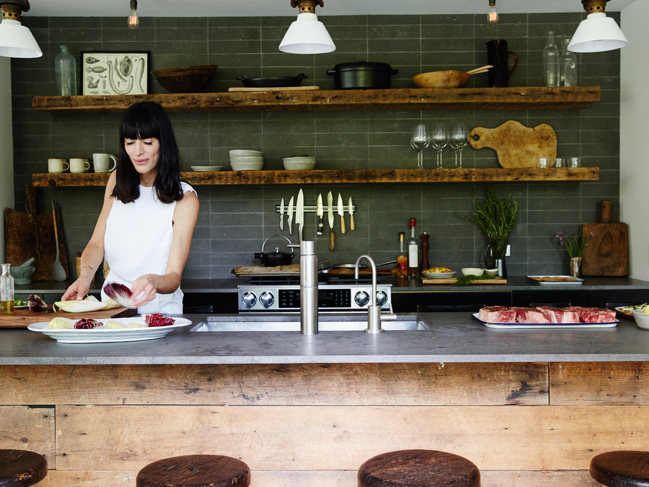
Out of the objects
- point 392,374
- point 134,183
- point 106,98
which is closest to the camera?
point 392,374

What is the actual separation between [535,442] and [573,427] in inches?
4.9

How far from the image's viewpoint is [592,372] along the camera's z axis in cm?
194

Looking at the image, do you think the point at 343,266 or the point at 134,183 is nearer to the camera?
the point at 134,183

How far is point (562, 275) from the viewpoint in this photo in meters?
4.27

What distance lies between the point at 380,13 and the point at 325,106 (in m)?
0.77

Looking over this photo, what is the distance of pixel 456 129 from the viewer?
4.10m

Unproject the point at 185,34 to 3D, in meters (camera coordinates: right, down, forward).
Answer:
(-0.93, -1.40, 4.29)

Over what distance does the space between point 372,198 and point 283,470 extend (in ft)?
8.59

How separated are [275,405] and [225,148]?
2683 mm

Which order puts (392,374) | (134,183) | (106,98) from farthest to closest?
1. (106,98)
2. (134,183)
3. (392,374)

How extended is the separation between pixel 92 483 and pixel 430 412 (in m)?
1.07

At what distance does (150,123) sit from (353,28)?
7.56ft

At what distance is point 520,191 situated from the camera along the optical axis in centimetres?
434

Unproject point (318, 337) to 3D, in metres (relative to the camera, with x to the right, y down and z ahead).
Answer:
(-0.02, 0.30, 2.01)

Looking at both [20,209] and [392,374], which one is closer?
[392,374]

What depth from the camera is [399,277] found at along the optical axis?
13.5ft

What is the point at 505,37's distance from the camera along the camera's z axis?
4.29 meters

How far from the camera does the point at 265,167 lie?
4.30m

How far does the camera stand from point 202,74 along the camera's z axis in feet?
13.2

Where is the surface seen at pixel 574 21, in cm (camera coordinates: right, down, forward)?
(167, -148, 429)

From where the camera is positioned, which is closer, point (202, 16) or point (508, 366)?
point (508, 366)

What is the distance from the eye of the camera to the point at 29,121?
14.1ft
